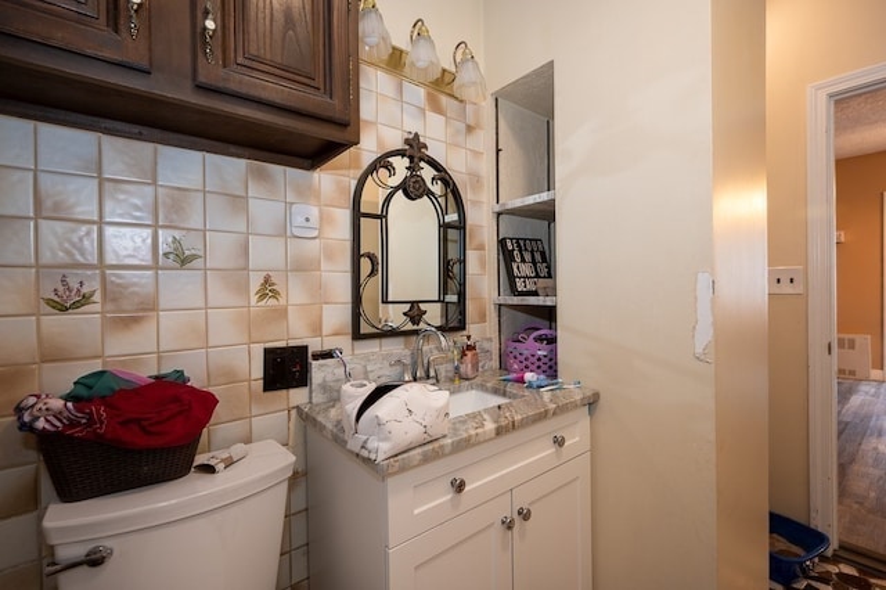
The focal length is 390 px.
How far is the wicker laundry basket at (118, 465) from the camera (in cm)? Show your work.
Opposite edges: (38, 449), (197, 452)
True size ≈ 29.9 cm
Size in the image = sqrt((197 - 38)^2 + (452 - 449)^2) = 159 px
Depth = focal length * true size / size in the image = 390 * 29.9 / 159 = 73.3 cm
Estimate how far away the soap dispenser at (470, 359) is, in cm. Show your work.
Opposite edges: (468, 334), (468, 379)
True size ≈ 16.8 cm
Size in the image = 379 - 334 = 45 px
Depth = focal length * true size / size in the image = 390 * 16.8 / 45 = 145.6 cm
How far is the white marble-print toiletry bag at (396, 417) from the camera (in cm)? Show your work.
Opposite edges: (347, 438), (450, 402)
True size ≈ 23.2 cm
Size in the image = sqrt((450 - 347)^2 + (438 - 402)^2) = 109 px
Depth = focal length * true size / size in the image = 390 * 23.2 / 109 = 83.0 cm
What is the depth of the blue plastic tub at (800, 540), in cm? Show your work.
Opposite edges: (786, 516), (786, 586)
True size ≈ 29.7 cm
Size in the image = 586 - 516 = 70 px
Depth = focal length * true size / size in the image = 390 * 29.7 / 70 = 165.5 cm
